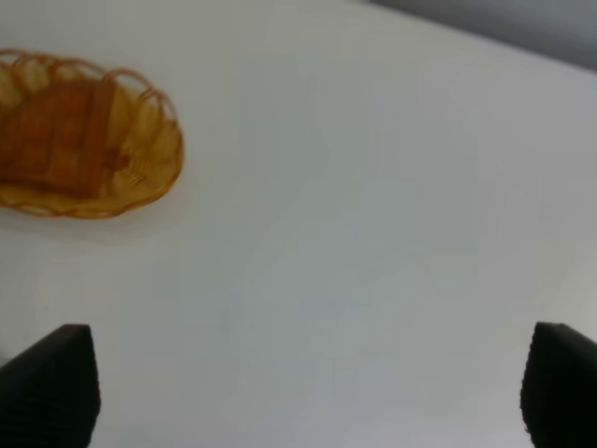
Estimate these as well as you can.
### what is distance of the basket @ (x=154, y=148) to the camera
Use millimeters.
About 394 mm

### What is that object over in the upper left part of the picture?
A woven basket with something brown in it

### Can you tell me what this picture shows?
A mostly bare, pale surface is seen from above, with a woven basket holding something brown at the upper left and dark gripper tips at the two lower corners.

### Depth-wise, which is further back, the point at (x=292, y=411) or the point at (x=590, y=264)?
The point at (x=590, y=264)

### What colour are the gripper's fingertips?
Black

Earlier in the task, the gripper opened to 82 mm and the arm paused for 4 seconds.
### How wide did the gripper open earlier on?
The gripper opened to 82 mm.

